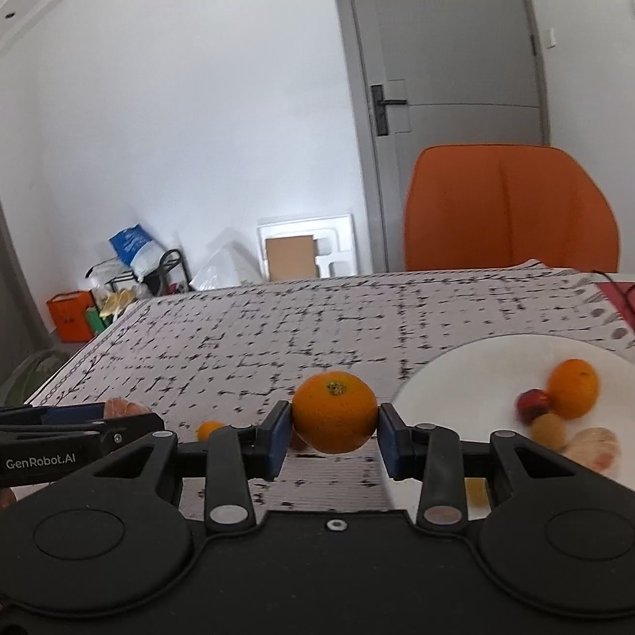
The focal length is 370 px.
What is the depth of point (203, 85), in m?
1.397
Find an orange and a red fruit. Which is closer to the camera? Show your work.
Orange: at (332, 409), depth: about 12.4 cm
Red fruit: at (534, 402), depth: about 21.4 cm
Compare the depths: 12.4 < 21.4
Closer to the camera: orange
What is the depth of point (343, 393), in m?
0.127
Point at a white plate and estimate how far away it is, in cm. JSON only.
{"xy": [466, 391], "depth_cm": 24.5}
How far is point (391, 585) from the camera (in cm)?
4.1
